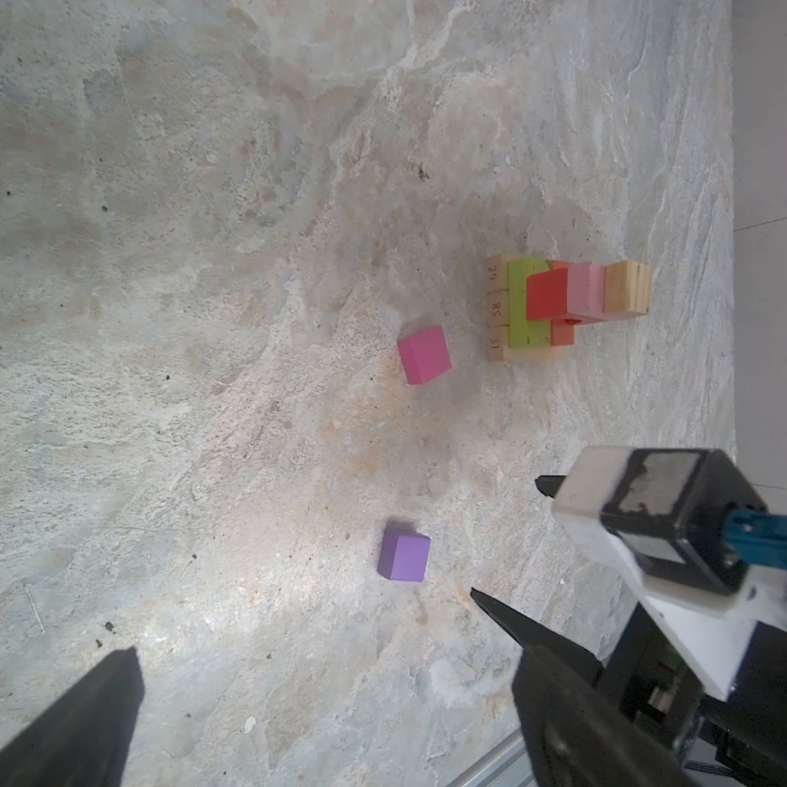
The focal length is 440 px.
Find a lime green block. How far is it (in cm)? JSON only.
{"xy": [528, 332], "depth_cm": 32.4}
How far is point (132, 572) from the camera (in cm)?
22.5
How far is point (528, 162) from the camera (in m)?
0.360
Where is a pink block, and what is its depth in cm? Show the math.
Pixel: (423, 351)
Edges: (418, 332), (431, 379)
Span in pixels = √((431 - 418)² + (379 - 332)²) = 49 px
True span ≈ 3.1 cm
Depth = focal length × true span / span in pixels = 440 × 3.1 / 49 = 27.8 cm
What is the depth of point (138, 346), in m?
0.221
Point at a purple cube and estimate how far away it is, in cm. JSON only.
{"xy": [405, 547], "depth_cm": 29.5}
